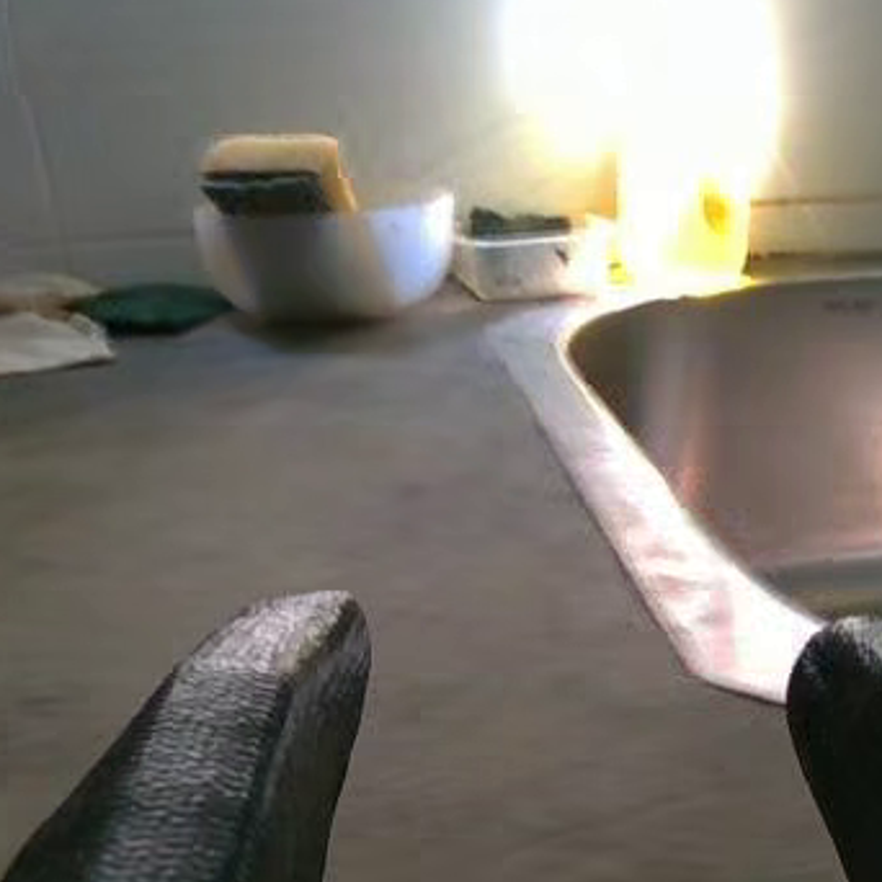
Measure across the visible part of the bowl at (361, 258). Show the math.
Real size ≈ 12.7 cm
Edges: (204, 265), (448, 255)
Size in pixels = sqrt((448 - 204)^2 + (265 - 255)^2) = 244 px
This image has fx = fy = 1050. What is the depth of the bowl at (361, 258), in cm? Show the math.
Distance from the camera = focal length * real size / size in pixels = 1050 * 12.7 / 244 = 54.7 cm
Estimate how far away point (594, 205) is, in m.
0.649
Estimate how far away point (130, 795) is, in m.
0.064
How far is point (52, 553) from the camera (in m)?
0.300
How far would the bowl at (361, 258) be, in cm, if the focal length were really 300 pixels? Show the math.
Distance from the camera = focal length * real size / size in pixels = 300 * 12.7 / 244 = 15.6 cm
